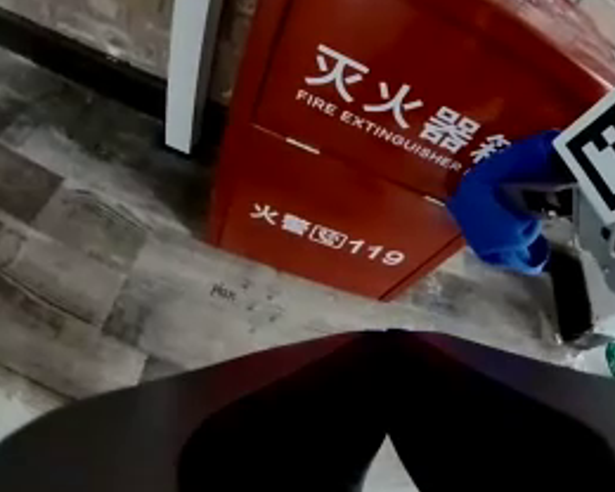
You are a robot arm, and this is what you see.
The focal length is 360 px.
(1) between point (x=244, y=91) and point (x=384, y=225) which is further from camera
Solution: Point (x=384, y=225), by depth.
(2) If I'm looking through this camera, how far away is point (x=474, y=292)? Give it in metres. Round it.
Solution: Looks like 0.73 metres.
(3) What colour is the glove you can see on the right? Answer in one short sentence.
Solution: The glove is blue.
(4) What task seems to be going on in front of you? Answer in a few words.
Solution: Handling a fire extinguisher box
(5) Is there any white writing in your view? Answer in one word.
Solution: Yes
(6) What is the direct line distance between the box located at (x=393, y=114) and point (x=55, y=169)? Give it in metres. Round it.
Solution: Roughly 0.61 metres in a straight line.
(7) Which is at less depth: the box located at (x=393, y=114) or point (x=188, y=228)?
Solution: That's the box located at (x=393, y=114).
